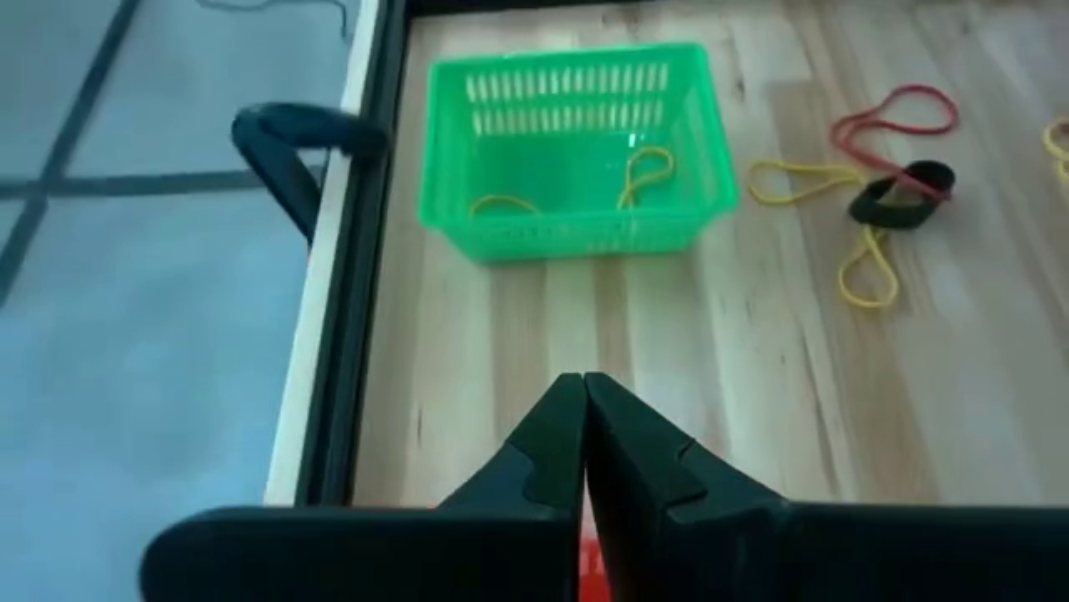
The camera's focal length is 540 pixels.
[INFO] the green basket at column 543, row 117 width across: 0.15 m
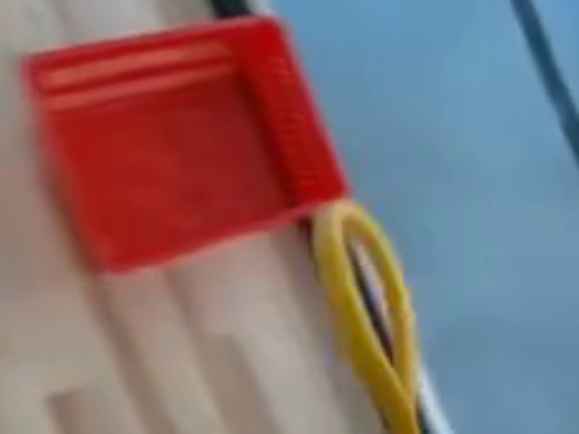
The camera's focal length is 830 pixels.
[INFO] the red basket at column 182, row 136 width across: 0.15 m
